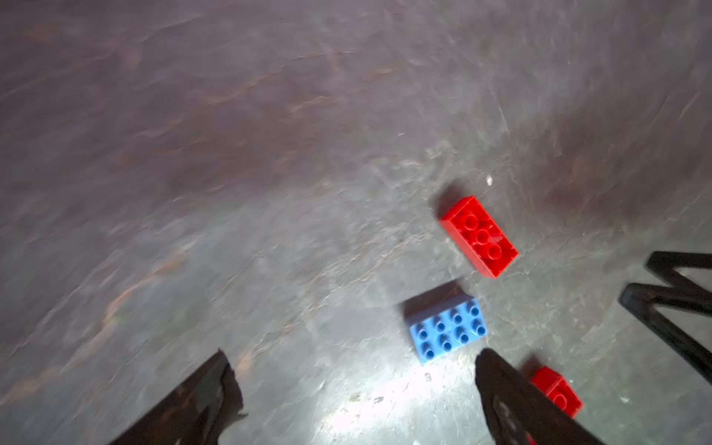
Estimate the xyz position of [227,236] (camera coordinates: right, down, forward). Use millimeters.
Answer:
(-108, 13, 215)

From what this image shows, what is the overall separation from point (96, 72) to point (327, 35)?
0.197m

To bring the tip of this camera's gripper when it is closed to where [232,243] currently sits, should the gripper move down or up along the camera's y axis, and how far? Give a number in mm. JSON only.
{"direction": "up", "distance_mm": 32}

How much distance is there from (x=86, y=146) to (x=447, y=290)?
33.2 cm

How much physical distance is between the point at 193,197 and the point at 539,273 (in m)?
0.328

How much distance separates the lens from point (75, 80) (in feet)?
0.679

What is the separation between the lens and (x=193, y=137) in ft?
0.707

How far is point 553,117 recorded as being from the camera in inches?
9.99

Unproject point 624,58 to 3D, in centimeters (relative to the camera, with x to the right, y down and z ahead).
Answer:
(28.8, -16.1, 26.5)

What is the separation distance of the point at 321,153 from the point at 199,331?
17.6cm

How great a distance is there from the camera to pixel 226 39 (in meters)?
0.222

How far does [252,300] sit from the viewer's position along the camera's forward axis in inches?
8.48

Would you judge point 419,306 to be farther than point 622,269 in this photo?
No

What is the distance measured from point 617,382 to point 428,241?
0.236m

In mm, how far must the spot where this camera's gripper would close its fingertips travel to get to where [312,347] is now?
140

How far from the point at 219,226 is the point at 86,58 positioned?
17.1 centimetres

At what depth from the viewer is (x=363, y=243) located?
228 millimetres

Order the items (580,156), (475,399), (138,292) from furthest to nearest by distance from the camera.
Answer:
(580,156) → (475,399) → (138,292)

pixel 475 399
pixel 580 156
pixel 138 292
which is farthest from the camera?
pixel 580 156

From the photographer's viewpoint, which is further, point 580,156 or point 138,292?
point 580,156

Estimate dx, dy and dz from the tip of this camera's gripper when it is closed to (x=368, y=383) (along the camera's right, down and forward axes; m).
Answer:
(0.013, 0.086, 0.128)

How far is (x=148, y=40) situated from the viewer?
0.704 feet

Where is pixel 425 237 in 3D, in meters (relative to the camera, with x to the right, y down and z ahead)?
(0.068, 0.015, 0.235)

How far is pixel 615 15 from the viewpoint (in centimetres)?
26.6

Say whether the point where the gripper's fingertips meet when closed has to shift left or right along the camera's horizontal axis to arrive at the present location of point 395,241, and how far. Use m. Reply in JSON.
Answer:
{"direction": "right", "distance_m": 0.039}

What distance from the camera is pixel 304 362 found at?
218mm

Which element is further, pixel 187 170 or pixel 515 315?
pixel 515 315
